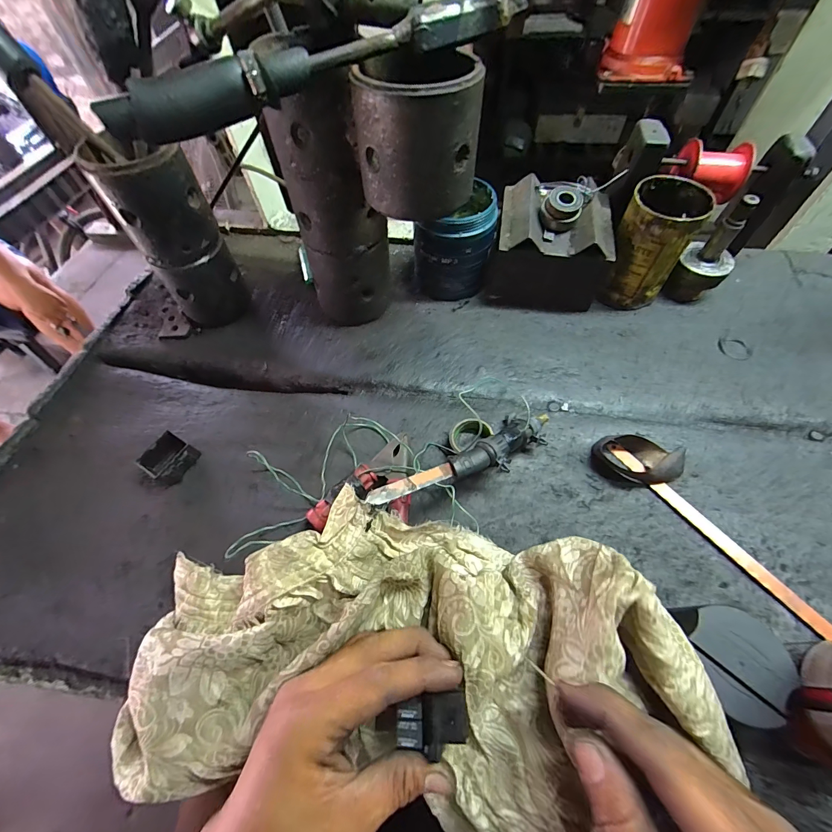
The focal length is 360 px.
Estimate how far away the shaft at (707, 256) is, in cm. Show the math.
Opposite edges: (664, 296), (761, 199)
True size across the view: about 15.0 cm
Size in the image = sqrt((761 - 664)^2 + (296 - 199)^2) = 137 px
Depth = focal length * true size / size in the image = 360 * 15.0 / 137 = 39.4 cm
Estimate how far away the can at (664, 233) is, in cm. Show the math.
Opposite edges: (688, 179), (605, 305)
True size across the view: about 16.7 cm
Size in the image = sqrt((688 - 605)^2 + (305 - 179)^2) = 151 px
Depth = focal length * true size / size in the image = 360 * 16.7 / 151 = 39.8 cm
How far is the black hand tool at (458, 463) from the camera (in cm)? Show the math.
Opposite edges: (371, 505), (548, 417)
True size across the view: about 16.5 cm
Size in the image = sqrt((548 - 371)^2 + (505 - 417)^2) = 198 px
Depth = focal length * true size / size in the image = 360 * 16.5 / 198 = 30.0 cm
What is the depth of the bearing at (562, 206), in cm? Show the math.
Opposite edges: (561, 185), (561, 233)
True size across the view: about 5.1 cm
Size in the image = 233 - 185 = 48 px
Depth = focal length * true size / size in the image = 360 * 5.1 / 48 = 38.2 cm
